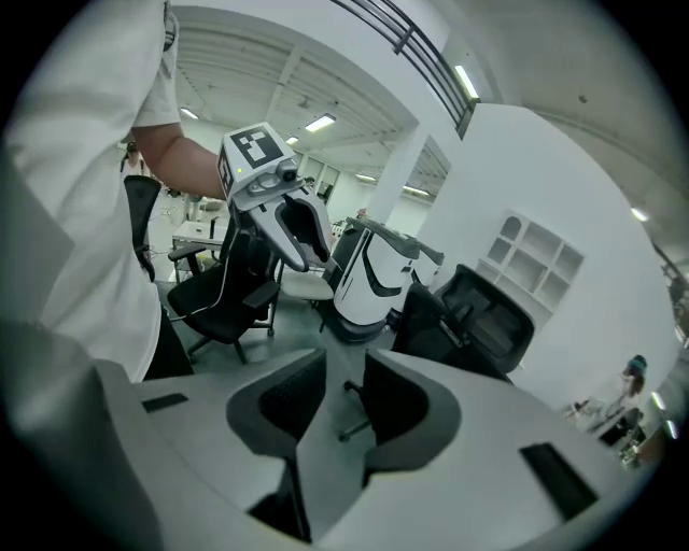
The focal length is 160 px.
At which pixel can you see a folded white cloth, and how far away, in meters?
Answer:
not in frame
